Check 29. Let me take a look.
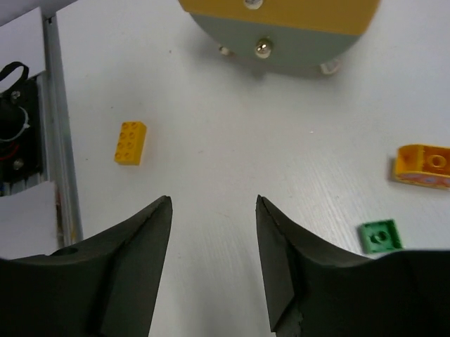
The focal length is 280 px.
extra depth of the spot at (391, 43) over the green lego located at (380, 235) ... 79 mm
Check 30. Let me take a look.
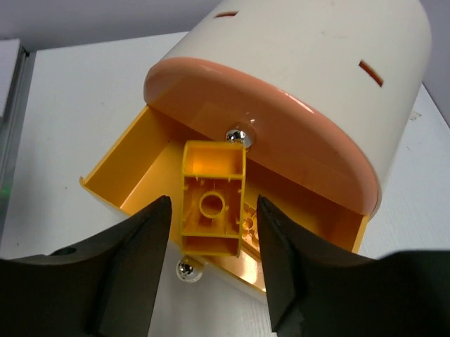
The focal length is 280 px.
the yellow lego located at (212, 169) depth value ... 141 mm
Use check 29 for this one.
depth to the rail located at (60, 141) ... 464 mm
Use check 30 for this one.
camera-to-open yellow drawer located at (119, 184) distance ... 273 mm
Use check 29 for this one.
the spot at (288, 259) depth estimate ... 80 mm
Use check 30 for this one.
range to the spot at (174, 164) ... 313 mm
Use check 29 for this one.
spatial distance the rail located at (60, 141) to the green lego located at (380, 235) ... 492 mm
